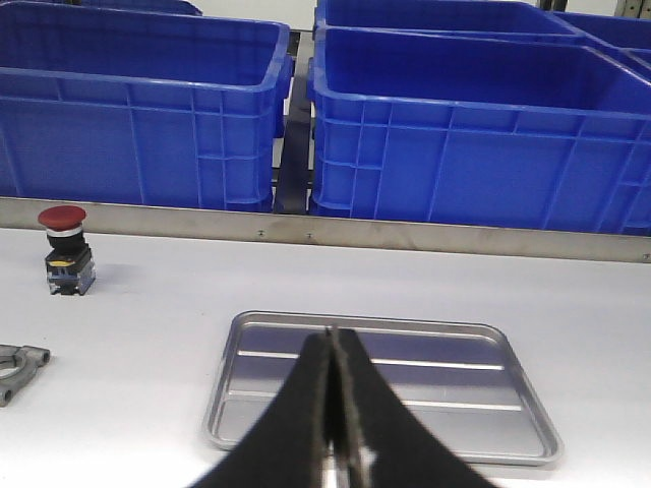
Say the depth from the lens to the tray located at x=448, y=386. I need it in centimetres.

39 centimetres

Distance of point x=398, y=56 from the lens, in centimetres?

79 centimetres

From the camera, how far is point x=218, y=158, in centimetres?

55 centimetres

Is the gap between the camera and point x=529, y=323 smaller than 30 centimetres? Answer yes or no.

No

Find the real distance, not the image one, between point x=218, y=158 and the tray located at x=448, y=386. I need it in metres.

0.33 metres

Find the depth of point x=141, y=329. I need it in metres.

0.43 metres

